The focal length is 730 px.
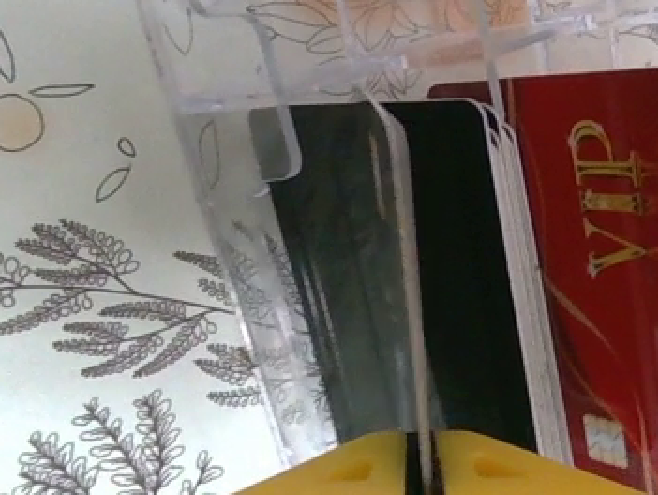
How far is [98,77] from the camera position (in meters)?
0.129

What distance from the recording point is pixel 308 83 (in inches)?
5.94

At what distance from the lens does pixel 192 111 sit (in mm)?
139

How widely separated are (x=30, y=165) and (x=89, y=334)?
0.032 m

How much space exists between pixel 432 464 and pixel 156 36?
90mm

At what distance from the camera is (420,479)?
0.085 m

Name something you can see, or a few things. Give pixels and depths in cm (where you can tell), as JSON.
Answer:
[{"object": "red card", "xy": [643, 280], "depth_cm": 12.0}, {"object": "thin card", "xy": [413, 302]}]

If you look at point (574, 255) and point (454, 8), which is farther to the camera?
point (454, 8)

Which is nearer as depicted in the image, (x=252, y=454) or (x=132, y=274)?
(x=132, y=274)

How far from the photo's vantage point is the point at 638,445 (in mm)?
136

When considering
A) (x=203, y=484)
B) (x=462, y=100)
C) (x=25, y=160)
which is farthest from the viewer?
(x=203, y=484)

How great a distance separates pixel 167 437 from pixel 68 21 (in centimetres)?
7.9

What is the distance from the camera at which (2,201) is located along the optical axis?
12.6cm

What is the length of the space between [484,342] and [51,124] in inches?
3.18

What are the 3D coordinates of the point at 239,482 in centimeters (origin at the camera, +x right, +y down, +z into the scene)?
(-1.8, 4.9, 16.0)

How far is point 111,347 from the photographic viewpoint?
0.458 ft

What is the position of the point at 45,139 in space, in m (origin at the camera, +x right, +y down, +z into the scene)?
(-0.047, -0.018, 0.127)

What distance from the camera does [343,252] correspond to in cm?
13.0
